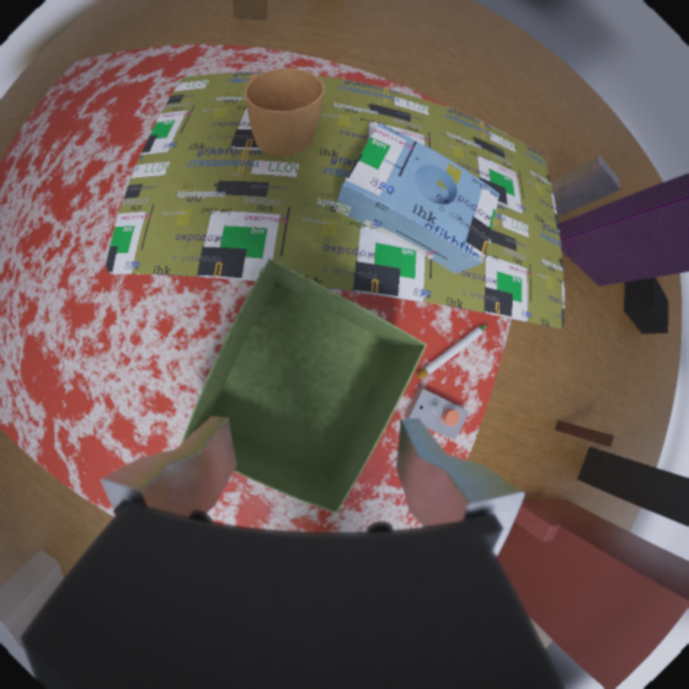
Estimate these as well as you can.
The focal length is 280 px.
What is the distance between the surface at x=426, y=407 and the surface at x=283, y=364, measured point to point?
~6 inches

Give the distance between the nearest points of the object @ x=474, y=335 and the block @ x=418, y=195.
~3 inches

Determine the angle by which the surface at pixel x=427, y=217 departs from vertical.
~90°

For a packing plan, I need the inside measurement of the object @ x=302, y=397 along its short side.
~5 inches

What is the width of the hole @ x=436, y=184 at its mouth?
~2 inches

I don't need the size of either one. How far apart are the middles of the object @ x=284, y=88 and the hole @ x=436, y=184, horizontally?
~7 inches

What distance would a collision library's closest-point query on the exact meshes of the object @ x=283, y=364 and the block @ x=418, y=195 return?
~4 inches

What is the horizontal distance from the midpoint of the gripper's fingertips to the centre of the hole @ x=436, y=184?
~10 inches

